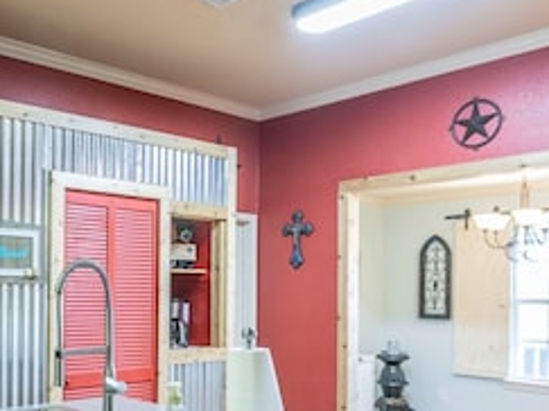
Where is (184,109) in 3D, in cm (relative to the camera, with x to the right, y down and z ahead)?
(-78, -79, 546)

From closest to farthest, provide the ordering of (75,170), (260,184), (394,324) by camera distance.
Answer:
(75,170), (260,184), (394,324)

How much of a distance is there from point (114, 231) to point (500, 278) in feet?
14.8

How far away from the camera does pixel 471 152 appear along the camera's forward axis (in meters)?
4.97

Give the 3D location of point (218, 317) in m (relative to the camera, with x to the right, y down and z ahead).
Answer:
(-0.45, 0.88, 5.04)

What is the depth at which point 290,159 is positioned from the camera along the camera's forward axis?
5.92m

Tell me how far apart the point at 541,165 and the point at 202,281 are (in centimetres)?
239

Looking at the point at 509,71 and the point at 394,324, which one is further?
the point at 394,324

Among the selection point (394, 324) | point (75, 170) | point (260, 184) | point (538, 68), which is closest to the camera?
point (75, 170)

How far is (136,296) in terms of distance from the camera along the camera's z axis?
4.28 meters

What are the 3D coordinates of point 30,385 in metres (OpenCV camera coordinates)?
(-1.39, 1.03, 3.42)

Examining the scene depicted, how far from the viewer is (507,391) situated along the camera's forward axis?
7025mm

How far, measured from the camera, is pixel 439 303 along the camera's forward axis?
754 centimetres

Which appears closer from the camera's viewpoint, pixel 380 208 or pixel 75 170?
pixel 75 170

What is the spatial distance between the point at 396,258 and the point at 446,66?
3.21 meters

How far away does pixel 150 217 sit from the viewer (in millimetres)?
4438

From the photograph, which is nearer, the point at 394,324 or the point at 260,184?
the point at 260,184

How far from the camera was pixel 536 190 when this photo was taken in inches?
283

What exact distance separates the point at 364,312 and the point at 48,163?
16.3 ft

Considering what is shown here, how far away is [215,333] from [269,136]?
198 cm

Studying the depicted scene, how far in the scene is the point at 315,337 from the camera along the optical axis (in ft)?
18.1

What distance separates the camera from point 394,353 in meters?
7.43

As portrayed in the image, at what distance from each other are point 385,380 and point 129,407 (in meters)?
5.31
